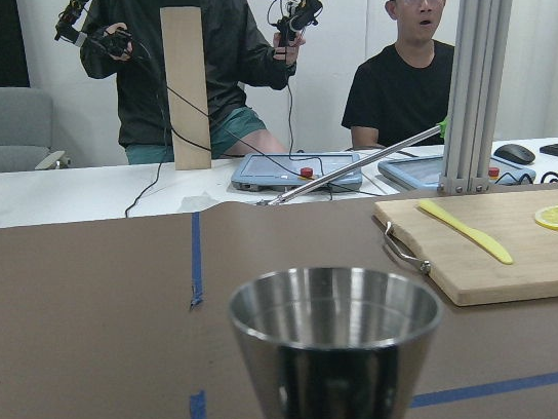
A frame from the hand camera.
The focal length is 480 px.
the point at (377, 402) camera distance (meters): 0.18
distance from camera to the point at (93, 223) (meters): 0.64
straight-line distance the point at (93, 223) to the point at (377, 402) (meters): 0.54
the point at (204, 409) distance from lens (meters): 0.32
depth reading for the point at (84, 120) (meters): 2.36
